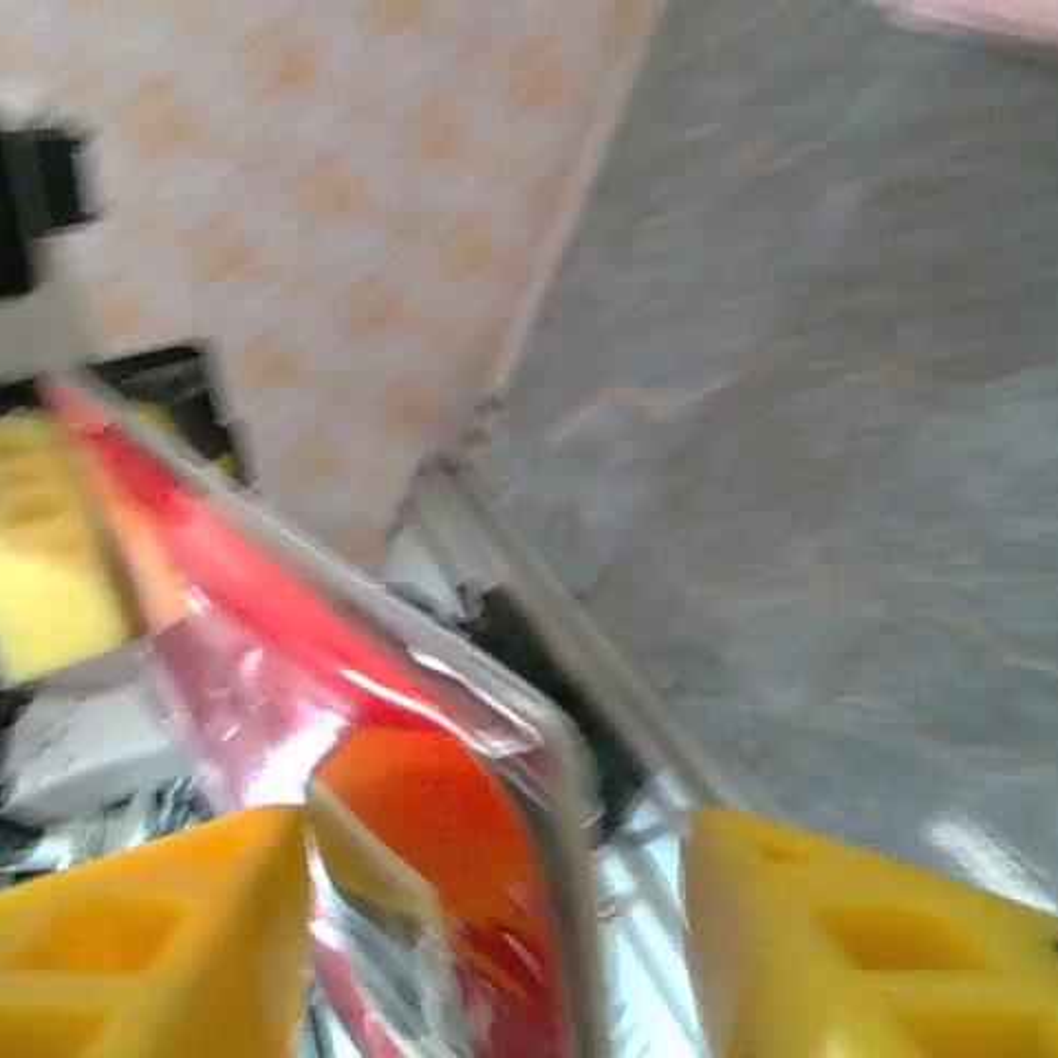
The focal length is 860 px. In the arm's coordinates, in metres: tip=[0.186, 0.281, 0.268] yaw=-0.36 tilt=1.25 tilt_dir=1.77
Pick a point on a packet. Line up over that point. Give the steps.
Packet: pixel (415, 772)
Where the gripper would land: (503, 845)
Offset right in the picture ~ 0.017 m (as if seen from straight overhead; perspective puts the point's pixel left of the landing spot)
Offset up in the picture ~ 0.003 m
Picture right, in the arm's axes = (cos(yaw), sin(yaw)) = (cos(-0.36), sin(-0.36)) = (0.936, -0.352)
Picture up, in the arm's axes = (-sin(yaw), cos(yaw)) = (0.352, 0.936)
Move = offset right * picture right + offset up * picture up = 0.017 * (0.936, -0.352) + 0.003 * (0.352, 0.936) = (0.017, -0.003) m
Goal = tip + move = (0.186, 0.281) + (0.017, -0.003) = (0.203, 0.278) m
Length of the move = sqrt(0.017**2 + (-0.003)**2) = 0.017 m
Already lined up (within 0.02 m)? 0.017 < 0.02, so yes
